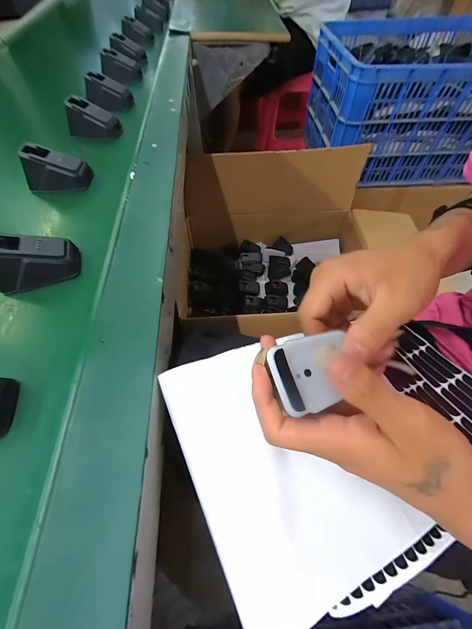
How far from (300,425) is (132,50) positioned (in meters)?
0.766

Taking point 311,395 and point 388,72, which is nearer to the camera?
point 311,395

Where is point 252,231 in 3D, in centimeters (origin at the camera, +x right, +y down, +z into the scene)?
(5.1, -26.1, 84.0)

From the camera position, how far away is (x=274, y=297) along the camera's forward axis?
2.455 feet

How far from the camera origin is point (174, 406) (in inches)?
7.79

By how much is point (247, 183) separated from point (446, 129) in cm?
56.0

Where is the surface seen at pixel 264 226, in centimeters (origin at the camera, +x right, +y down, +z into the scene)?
(8.8, -27.1, 82.9)

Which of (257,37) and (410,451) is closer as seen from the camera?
(410,451)

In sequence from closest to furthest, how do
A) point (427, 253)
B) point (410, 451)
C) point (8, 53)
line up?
1. point (410, 451)
2. point (427, 253)
3. point (8, 53)

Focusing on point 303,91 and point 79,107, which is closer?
point 79,107

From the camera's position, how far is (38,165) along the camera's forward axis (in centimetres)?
30.4

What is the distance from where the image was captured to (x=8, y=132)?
0.794 meters

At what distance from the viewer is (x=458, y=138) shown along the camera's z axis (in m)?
0.745

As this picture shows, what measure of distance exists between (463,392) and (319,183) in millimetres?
618

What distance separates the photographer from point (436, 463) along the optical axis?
14.1cm

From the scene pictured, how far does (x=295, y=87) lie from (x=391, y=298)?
149.9 centimetres

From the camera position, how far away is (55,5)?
3.362 feet

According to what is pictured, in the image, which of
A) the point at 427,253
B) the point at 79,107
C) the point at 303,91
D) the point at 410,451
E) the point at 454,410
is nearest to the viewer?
the point at 410,451

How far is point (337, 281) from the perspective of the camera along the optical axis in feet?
0.641

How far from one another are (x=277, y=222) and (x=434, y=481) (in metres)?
0.767

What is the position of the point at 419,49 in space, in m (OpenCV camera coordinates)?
(0.549, -0.794, 0.803)

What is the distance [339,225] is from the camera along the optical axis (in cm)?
82.7

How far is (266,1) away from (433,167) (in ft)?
2.938
